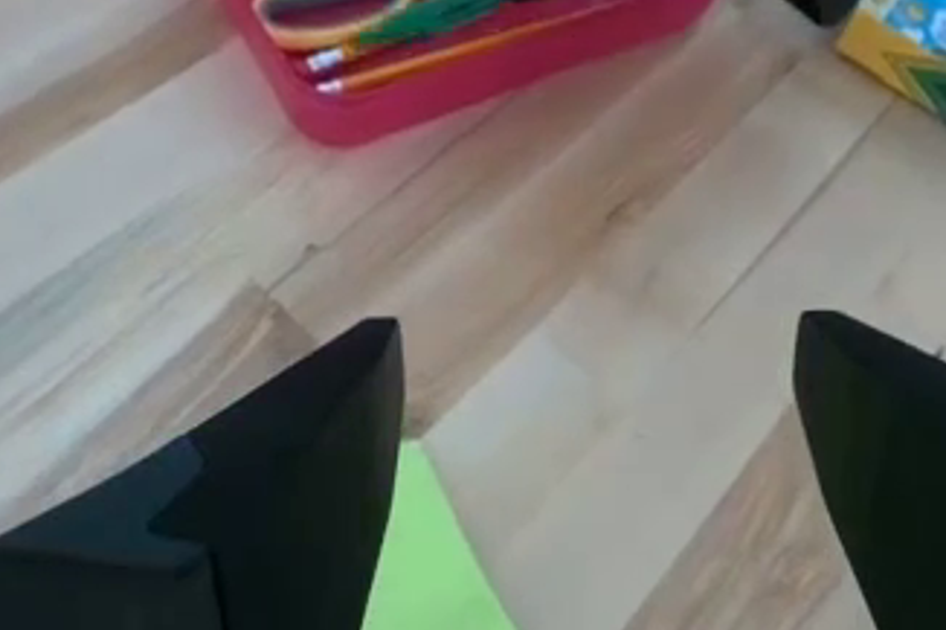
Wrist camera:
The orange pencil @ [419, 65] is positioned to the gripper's left.
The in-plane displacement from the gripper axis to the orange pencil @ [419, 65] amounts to 46 mm to the left and 24 mm down.
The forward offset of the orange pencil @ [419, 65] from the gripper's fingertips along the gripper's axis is 271 mm.
